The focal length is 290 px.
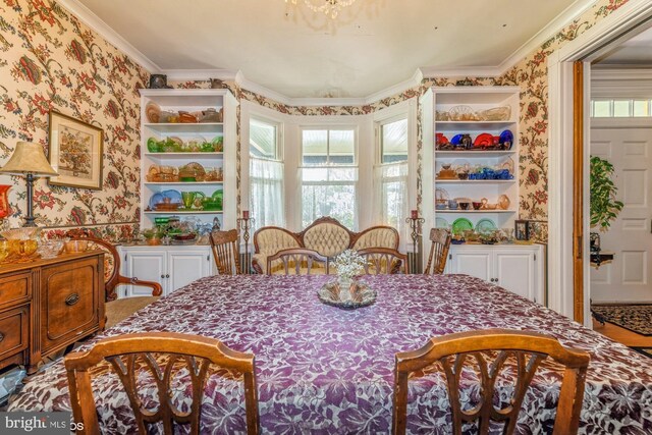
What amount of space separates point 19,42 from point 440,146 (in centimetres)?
363

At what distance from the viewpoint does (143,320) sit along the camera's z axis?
1113 millimetres

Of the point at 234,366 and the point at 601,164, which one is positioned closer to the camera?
the point at 234,366

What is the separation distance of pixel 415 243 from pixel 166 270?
8.96 feet

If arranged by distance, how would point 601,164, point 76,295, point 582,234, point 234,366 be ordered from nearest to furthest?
point 234,366
point 76,295
point 582,234
point 601,164

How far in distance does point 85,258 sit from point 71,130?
117cm

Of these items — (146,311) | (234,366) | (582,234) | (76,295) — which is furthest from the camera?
(582,234)

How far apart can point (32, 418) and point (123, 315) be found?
1.65m

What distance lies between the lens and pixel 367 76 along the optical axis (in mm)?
3508

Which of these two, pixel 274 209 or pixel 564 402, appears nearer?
pixel 564 402

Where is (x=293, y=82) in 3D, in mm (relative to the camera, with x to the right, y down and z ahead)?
(-407, -1717, 3639)

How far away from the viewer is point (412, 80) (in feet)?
11.8

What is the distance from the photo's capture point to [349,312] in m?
1.19

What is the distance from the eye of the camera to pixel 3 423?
0.72m

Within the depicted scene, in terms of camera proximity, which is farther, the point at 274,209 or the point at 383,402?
the point at 274,209

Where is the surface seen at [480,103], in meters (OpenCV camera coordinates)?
(1.88, -1.39, 3.49)

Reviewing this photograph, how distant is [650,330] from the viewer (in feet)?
9.28

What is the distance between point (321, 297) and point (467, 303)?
0.67 meters

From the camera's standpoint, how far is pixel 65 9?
88.1 inches

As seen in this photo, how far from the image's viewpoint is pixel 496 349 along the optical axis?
1.86ft

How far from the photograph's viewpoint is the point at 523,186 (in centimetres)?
314

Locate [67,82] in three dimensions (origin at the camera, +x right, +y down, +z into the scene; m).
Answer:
(-2.03, -1.07, 2.26)

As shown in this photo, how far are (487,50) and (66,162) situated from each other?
4017 millimetres
